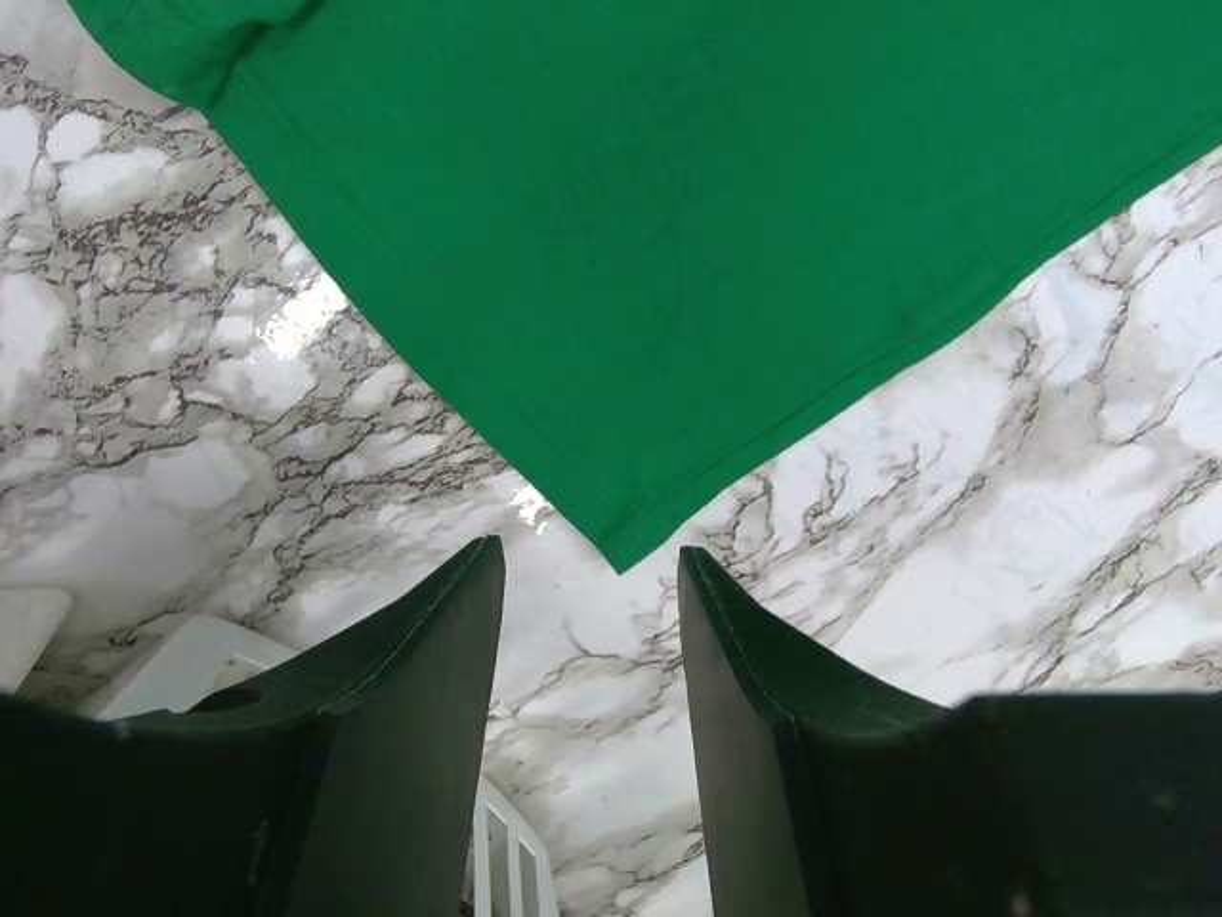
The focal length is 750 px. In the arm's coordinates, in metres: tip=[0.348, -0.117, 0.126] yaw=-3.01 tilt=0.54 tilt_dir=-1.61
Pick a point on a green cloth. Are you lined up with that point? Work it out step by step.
Green cloth: at (652, 230)
Going straight down, the gripper lands at: (565, 415)
Offset right in the image ≈ 0.028 m
Offset up in the image ≈ 0.060 m
Image right, in the arm's axes = (cos(yaw), sin(yaw)) = (cos(-3.01), sin(-3.01)) = (-0.991, -0.131)
Image up, in the arm's axes = (-sin(yaw), cos(yaw)) = (0.131, -0.991)
Move = offset right × image right + offset up × image up = 0.028 × (-0.991, -0.131) + 0.060 × (0.131, -0.991) = (-0.020, -0.063) m
Goal = tip + move = (0.348, -0.117) + (-0.020, -0.063) = (0.328, -0.180) m
Distance to move = √((-0.020)² + (-0.063)²) = 0.066 m
Lined up (within 0.02 m)? 0.066 ≥ 0.02, so no
